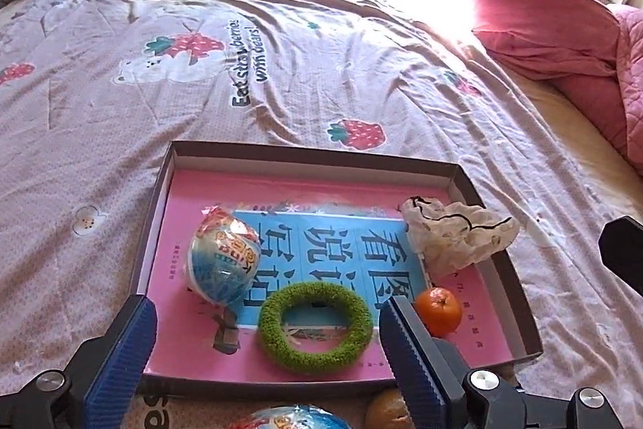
[request] is the toy egg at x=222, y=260 narrow enough for a gripper opening of 3 inches?
[reply] Yep.
[request] In this wrist-camera shot, is the orange at x=438, y=308 to the right or the left of the toy egg?
[reply] Right.
